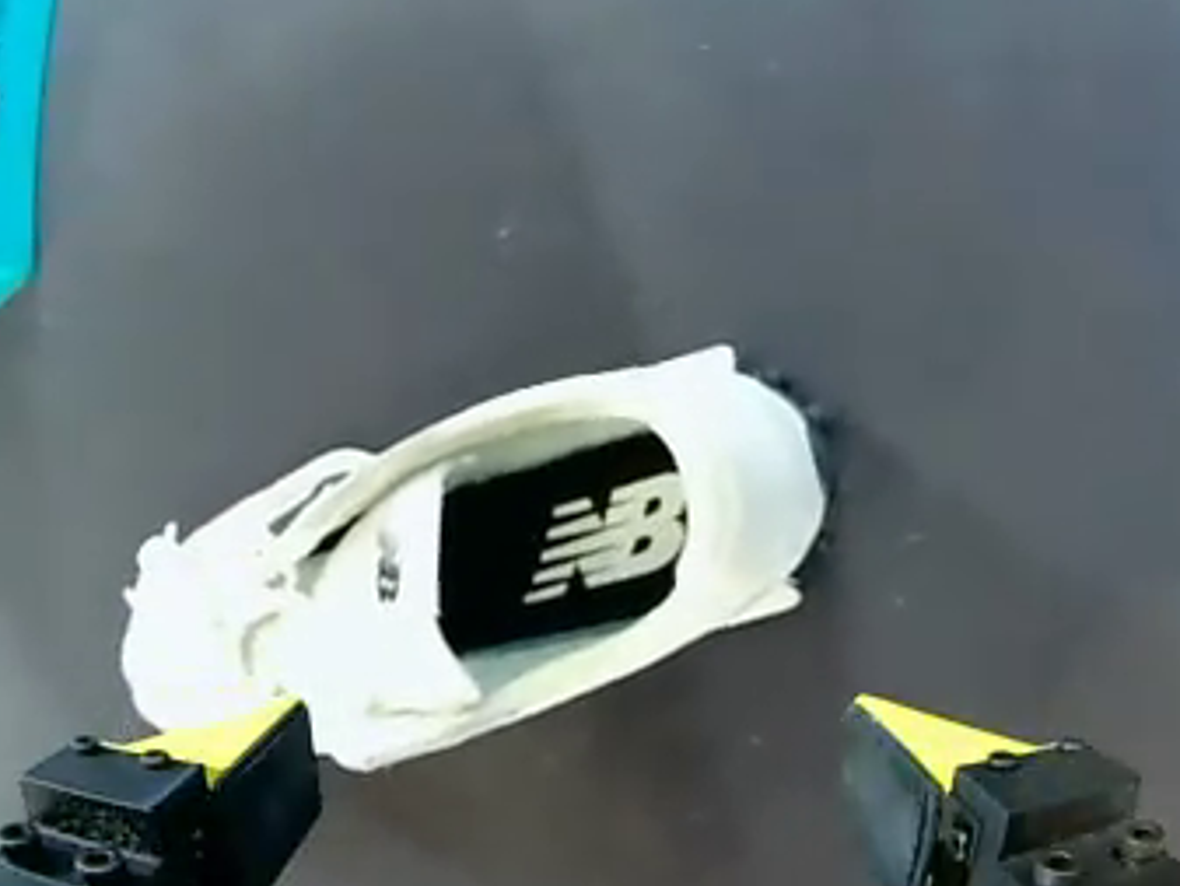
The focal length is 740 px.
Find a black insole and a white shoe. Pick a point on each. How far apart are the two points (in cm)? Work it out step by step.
Black insole: pixel (568, 544), depth ≈ 23.0 cm
White shoe: pixel (474, 551), depth ≈ 23.8 cm
Difference across the image ≈ 3.1 cm
Depth difference = 23.8 − 23.0 = 0.8 cm
Distance = √(difference across the image² + depth difference²) = √(3.1² + 0.8²) = 3.2 cm
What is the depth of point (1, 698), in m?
0.36
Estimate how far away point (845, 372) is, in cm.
24.9
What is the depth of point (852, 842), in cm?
23.8
